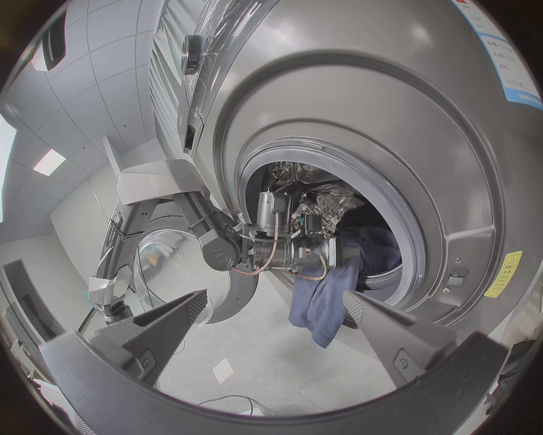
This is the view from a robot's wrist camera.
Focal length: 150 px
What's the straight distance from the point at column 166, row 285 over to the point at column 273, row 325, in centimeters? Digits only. 49.2
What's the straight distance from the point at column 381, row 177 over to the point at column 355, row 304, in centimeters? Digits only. 9.2
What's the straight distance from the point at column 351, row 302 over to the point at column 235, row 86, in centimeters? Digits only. 22.2
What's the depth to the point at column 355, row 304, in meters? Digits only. 0.082
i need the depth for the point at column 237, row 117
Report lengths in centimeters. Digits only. 16.0
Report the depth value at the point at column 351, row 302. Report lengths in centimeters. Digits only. 8.6
